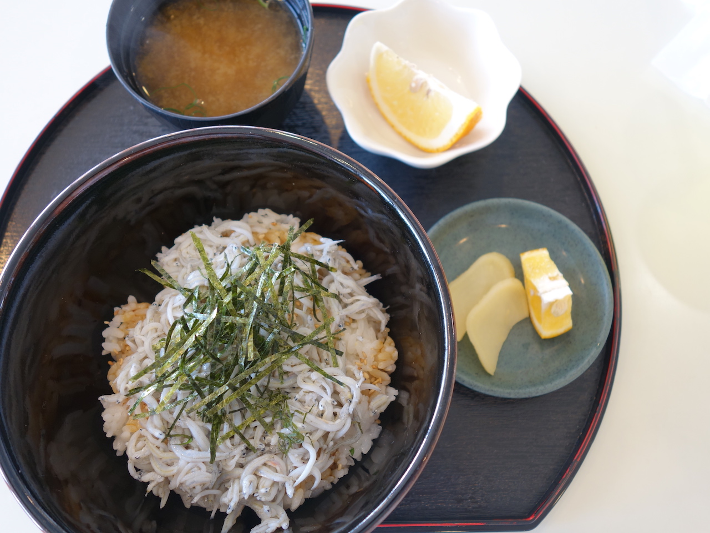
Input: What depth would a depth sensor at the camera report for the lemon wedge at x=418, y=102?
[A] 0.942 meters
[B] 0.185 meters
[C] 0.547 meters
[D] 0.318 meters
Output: D
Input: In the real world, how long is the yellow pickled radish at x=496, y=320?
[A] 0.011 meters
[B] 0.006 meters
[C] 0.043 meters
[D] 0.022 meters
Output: C
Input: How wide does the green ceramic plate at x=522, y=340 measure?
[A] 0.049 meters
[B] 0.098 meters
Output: B
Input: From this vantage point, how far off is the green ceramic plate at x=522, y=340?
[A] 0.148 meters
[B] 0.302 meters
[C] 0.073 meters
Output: B
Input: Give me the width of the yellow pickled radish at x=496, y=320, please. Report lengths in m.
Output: 0.021 meters.
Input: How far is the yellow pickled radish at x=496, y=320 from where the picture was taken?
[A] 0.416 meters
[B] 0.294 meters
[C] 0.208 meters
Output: B
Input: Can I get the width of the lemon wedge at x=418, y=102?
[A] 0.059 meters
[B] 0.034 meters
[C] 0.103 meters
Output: B
